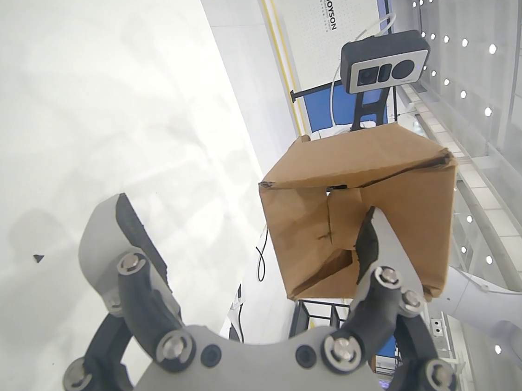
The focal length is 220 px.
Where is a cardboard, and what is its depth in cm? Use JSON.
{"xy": [387, 167], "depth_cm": 9.4}
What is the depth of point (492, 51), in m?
4.06
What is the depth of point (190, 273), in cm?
34.3
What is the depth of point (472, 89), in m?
4.86
